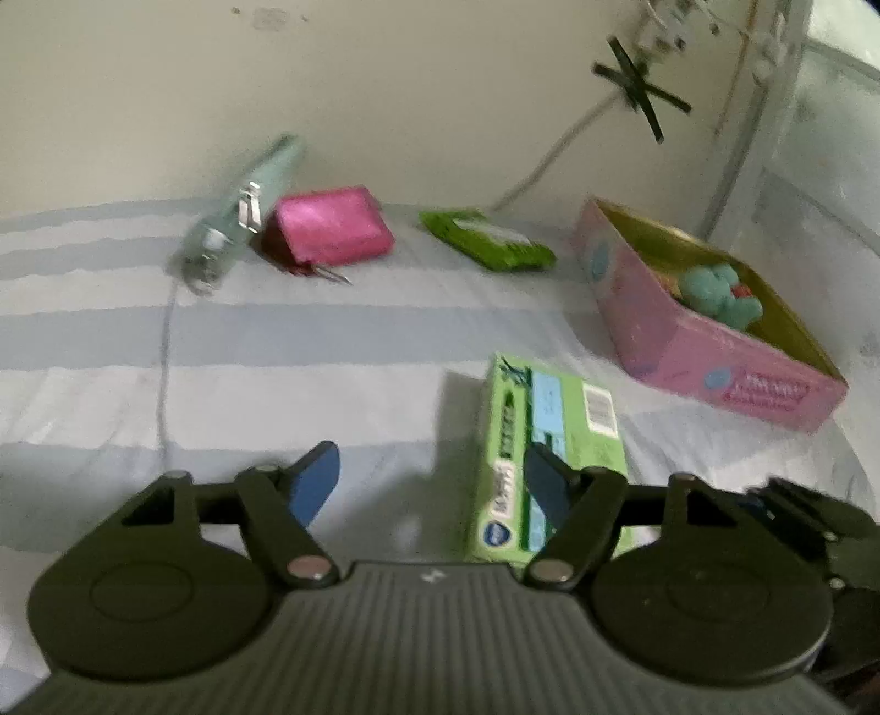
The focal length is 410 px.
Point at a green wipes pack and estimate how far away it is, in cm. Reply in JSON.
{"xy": [490, 239], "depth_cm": 36.5}
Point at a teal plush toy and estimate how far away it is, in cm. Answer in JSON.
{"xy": [721, 294], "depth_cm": 38.5}
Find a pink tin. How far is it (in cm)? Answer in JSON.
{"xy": [715, 357], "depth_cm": 24.8}
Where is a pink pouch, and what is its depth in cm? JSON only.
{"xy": [330, 225], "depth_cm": 30.5}
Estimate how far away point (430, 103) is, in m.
0.406
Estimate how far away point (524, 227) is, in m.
0.506
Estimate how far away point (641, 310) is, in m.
0.292
